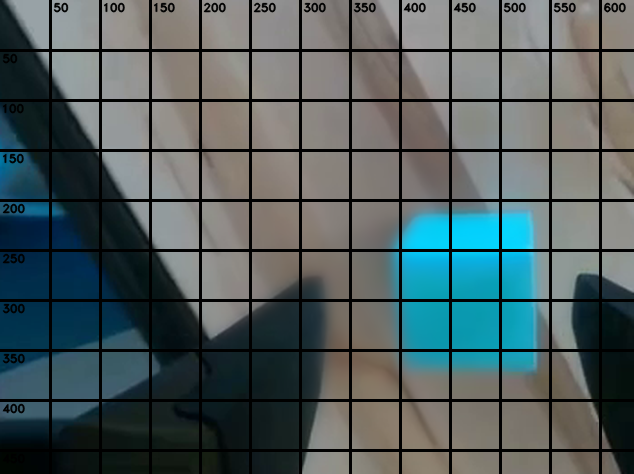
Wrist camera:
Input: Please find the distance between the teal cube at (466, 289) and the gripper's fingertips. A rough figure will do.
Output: roughly 2 cm
